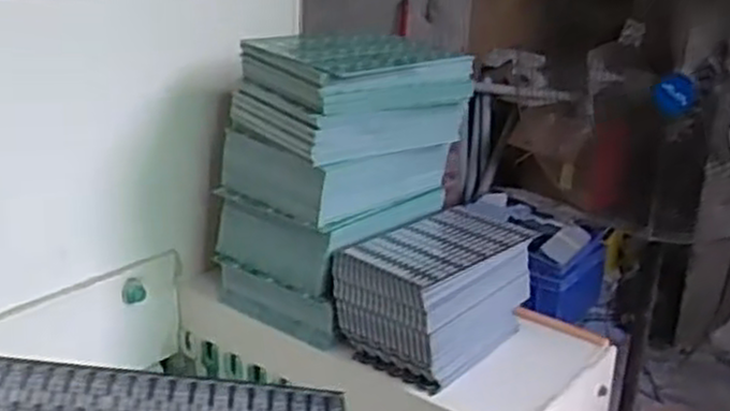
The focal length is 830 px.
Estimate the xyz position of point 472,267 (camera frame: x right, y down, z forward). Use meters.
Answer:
(0.093, 0.054, 0.714)

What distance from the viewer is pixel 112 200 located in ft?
2.581

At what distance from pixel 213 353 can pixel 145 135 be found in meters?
0.241

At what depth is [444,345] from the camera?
2.302ft

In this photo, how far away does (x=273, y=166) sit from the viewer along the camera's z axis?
0.771 meters

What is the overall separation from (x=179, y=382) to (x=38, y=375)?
0.075m

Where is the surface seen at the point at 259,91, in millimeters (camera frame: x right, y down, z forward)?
(-99, -107, 779)

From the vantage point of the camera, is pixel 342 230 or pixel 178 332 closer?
pixel 342 230

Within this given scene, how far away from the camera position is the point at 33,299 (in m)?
0.757

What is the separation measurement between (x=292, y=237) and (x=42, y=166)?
224mm

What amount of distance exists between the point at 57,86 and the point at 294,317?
11.46 inches

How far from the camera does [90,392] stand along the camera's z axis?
45.9 cm

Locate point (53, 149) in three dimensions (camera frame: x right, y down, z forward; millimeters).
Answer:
(-269, -48, 727)

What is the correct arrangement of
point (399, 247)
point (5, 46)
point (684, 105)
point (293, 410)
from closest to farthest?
point (293, 410), point (5, 46), point (399, 247), point (684, 105)

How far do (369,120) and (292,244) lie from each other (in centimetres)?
13.5

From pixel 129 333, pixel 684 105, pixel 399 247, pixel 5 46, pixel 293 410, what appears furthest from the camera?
pixel 684 105

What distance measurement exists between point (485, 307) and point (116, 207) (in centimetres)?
35.9

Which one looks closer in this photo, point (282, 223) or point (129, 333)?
point (282, 223)

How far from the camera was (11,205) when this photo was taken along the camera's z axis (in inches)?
28.32

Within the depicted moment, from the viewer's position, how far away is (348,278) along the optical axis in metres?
0.728

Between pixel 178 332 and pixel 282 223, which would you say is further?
pixel 178 332

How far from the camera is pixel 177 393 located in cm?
47.0

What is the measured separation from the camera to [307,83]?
0.718 m
